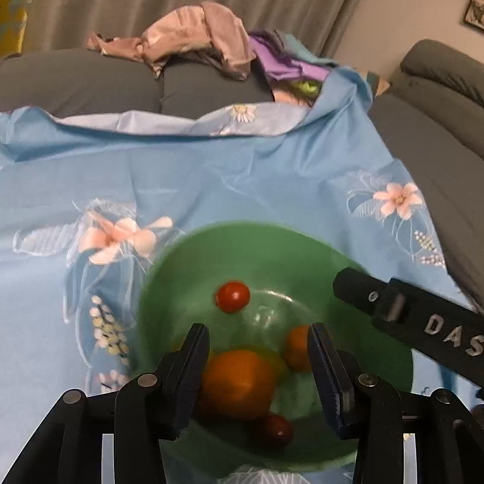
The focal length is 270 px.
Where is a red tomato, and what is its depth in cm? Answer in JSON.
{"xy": [233, 295], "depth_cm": 23.9}
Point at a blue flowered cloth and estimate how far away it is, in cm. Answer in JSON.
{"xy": [36, 194], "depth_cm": 26.6}
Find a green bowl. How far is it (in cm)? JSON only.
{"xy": [289, 271], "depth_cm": 26.6}
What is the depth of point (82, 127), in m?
0.355
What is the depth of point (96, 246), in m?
0.215
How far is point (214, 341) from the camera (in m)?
0.221
